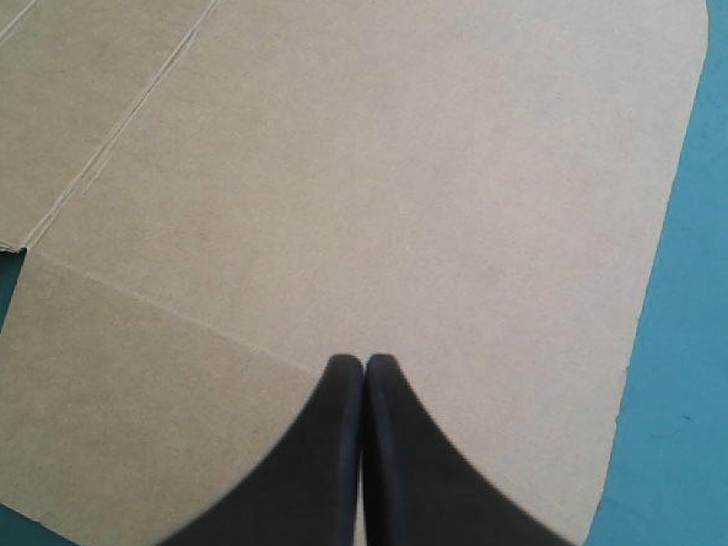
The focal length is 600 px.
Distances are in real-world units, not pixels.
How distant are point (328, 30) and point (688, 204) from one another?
221 mm

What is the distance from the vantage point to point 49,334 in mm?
272

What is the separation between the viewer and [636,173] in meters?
0.33

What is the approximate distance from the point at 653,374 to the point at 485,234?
99mm

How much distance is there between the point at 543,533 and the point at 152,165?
28.6 cm

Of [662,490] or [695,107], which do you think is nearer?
[662,490]

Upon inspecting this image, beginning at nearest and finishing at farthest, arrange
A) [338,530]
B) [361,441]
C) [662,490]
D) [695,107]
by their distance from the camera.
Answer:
[338,530] → [361,441] → [662,490] → [695,107]

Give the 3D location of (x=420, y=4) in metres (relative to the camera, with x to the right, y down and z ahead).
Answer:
(0.035, -0.165, 0.365)

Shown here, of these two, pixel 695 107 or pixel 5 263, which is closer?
pixel 5 263

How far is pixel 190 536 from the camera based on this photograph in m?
0.06

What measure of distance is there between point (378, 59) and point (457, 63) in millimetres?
46

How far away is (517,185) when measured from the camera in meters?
0.32

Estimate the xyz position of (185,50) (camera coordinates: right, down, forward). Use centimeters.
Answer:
(-10.1, -12.7, 33.9)

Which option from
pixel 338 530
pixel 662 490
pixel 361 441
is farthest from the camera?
pixel 662 490

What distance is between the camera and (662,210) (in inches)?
12.54

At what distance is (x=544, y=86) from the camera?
34.7cm

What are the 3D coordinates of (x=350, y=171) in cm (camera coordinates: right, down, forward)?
(-0.7, -5.4, 31.7)

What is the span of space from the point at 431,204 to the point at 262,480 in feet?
0.81

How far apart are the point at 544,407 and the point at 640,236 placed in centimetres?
10.6

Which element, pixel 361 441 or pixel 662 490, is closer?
pixel 361 441

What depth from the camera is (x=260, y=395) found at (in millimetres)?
269

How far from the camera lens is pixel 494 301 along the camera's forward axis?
0.29 m

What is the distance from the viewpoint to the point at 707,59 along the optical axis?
36.0cm
